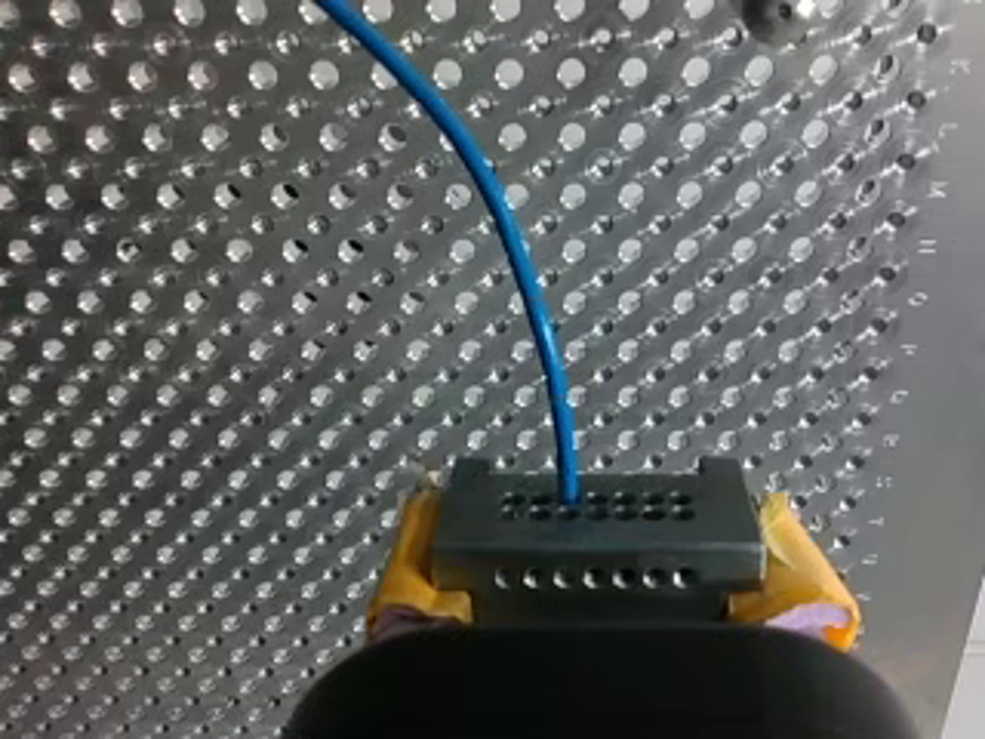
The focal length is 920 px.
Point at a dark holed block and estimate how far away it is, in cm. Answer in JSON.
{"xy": [641, 555], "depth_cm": 11.5}
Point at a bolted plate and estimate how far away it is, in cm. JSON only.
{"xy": [229, 346], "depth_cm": 35.4}
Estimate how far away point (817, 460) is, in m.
0.370
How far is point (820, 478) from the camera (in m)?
0.378
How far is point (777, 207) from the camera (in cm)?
31.9
